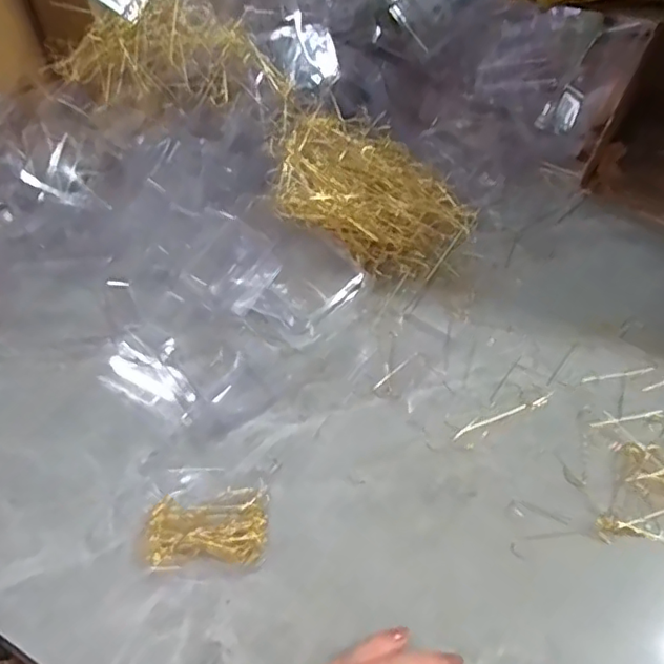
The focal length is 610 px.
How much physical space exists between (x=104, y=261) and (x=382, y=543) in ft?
1.107

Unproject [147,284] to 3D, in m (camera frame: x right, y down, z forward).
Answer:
(-0.154, -0.040, 0.508)

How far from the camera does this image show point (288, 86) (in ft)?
1.684

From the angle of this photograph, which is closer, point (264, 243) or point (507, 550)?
point (507, 550)

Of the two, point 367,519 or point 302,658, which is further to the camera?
point 367,519

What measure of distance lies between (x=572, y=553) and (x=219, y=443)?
23.0cm

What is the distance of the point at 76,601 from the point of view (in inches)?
13.54

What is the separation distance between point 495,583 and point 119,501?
23.4 centimetres

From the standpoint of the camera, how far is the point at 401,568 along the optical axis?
0.348m

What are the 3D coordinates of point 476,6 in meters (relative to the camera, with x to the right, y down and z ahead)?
(0.155, -0.349, 0.651)

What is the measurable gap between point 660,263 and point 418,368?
0.798 ft

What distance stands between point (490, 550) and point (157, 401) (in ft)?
0.805

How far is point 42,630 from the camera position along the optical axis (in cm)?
33.1

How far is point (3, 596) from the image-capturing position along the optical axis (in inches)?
13.67

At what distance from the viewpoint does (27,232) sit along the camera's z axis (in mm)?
531

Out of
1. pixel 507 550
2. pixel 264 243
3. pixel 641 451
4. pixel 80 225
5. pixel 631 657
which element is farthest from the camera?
pixel 80 225

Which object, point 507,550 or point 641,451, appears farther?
point 641,451

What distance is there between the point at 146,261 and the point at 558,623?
40.1 cm

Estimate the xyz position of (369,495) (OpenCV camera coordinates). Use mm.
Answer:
(23, 102, 379)

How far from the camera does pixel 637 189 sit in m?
0.586

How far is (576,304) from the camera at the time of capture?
1.597ft

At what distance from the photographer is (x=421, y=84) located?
670mm

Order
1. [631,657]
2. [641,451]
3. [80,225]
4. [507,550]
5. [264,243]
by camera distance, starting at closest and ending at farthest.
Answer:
[631,657] < [507,550] < [641,451] < [264,243] < [80,225]
